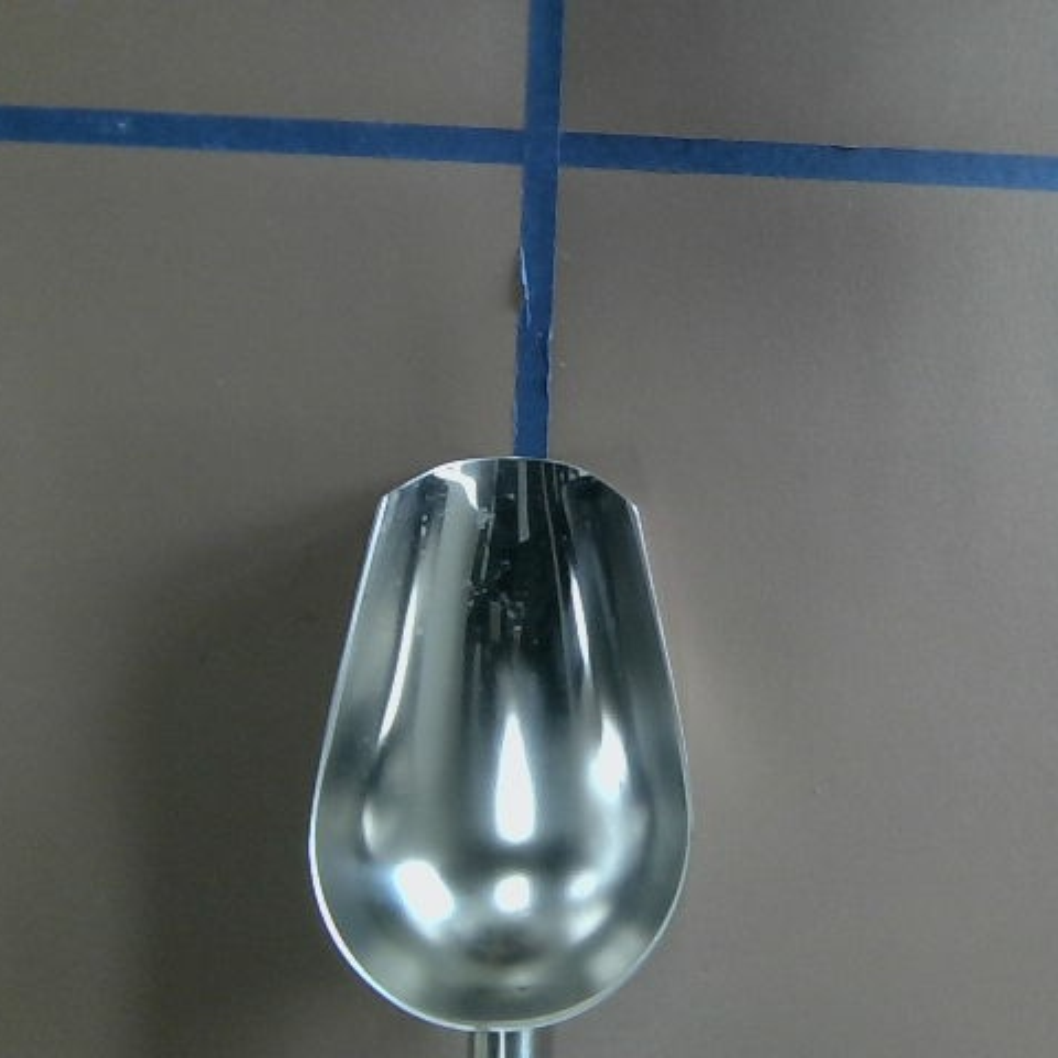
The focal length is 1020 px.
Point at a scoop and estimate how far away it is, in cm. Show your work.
Position in the image: (503, 752)
Endpoints: (322, 746), (682, 746)
Span in pixels = 682 − 322 = 360 px
Physical span ≈ 9.7 cm
Distance from the camera = focal length × physical span / span in pixels = 1020 × 9.7 / 360 = 27.5 cm
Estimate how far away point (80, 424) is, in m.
0.29
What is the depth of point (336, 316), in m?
0.30
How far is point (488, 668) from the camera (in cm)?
27.8
